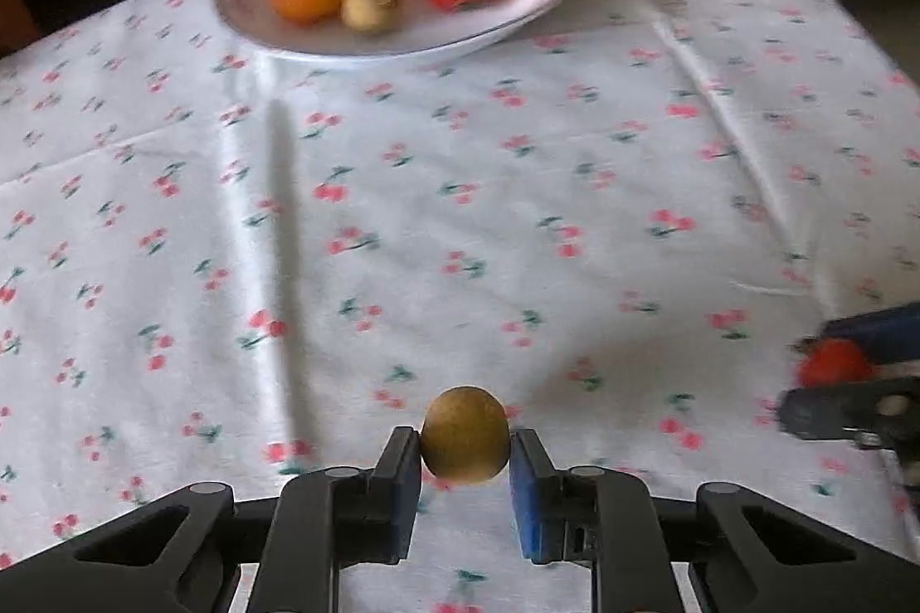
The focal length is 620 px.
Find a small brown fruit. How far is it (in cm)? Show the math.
Location: (465, 432)
Edges: (464, 386), (464, 484)
Span in pixels = 484 − 386 = 98 px
Actual span ≈ 2.3 cm
Depth = focal length × actual span / span in pixels = 620 × 2.3 / 98 = 14.6 cm
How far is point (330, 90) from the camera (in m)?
0.258
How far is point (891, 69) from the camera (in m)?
0.269
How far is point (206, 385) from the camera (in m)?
0.190
